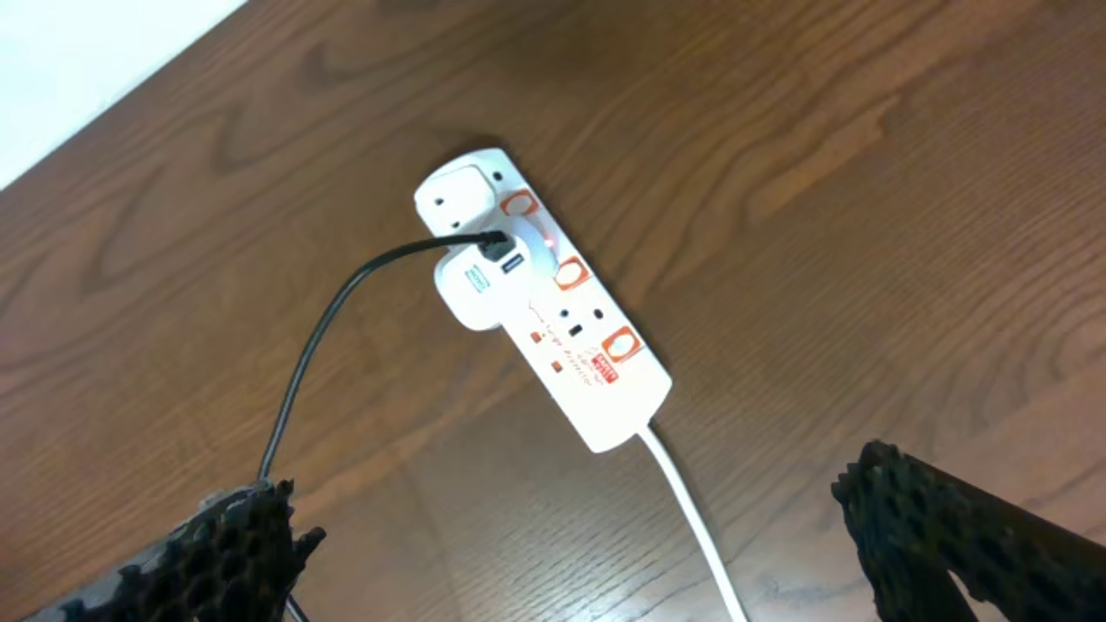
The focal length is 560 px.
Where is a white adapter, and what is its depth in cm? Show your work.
Location: (521, 285)
Opposite edges: (433, 172), (631, 436)
Size in pixels = sqrt((631 - 433)^2 + (436 - 172)^2) = 330 px
True size ≈ 20.9 cm
Depth = focal length * true size / size in pixels = 560 * 20.9 / 330 = 35.5 cm
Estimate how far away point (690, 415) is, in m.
0.36
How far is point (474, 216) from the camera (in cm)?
35.3
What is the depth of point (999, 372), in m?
0.34
